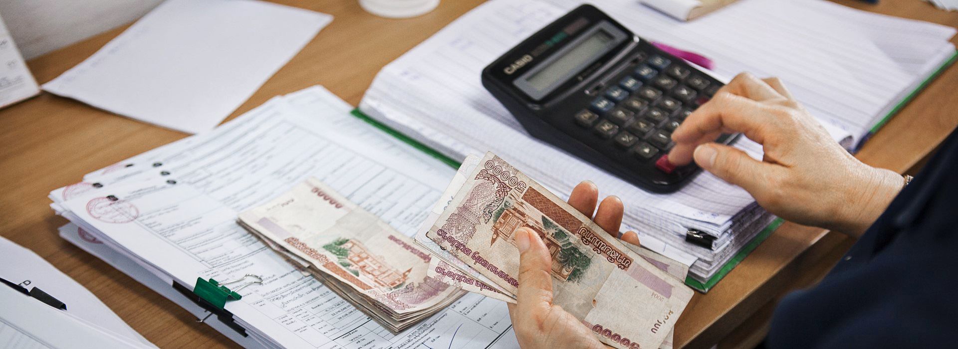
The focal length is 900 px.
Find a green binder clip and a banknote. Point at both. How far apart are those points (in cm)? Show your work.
Green binder clip: pixel (221, 290), depth: about 56.3 cm
Banknote: pixel (352, 253), depth: about 60.8 cm
Gap across the image: about 7.8 cm
Depth gap = 60.8 - 56.3 = 4.5 cm
Total distance = sqrt(gap across the image^2 + depth gap^2) = sqrt(7.8^2 + 4.5^2) = 9.0 cm
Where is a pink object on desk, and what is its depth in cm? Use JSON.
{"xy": [686, 56], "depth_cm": 80.9}
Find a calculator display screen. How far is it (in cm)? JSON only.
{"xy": [565, 57], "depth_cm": 74.4}
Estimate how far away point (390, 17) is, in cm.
91.3
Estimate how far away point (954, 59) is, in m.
0.84
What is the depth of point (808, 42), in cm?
84.0
